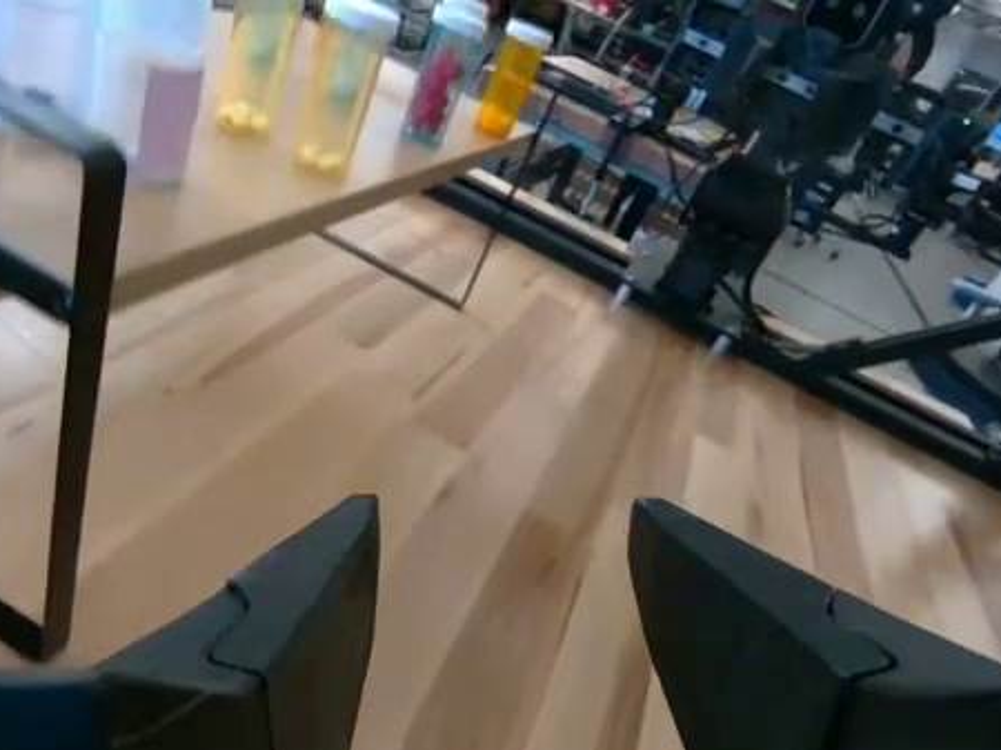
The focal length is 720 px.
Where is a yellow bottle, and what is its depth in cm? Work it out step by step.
Position in the image: (241, 121)
Endpoints: (228, 59), (289, 71)
Size in the image = √((289 − 228)² + (71 − 59)²) = 62 px
True size ≈ 2.3 cm
Depth = focal length × true size ÷ size in the image = 720 × 2.3 ÷ 62 = 26.7 cm
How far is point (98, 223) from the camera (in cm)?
15.2
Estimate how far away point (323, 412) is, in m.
0.401
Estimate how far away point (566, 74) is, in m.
1.826
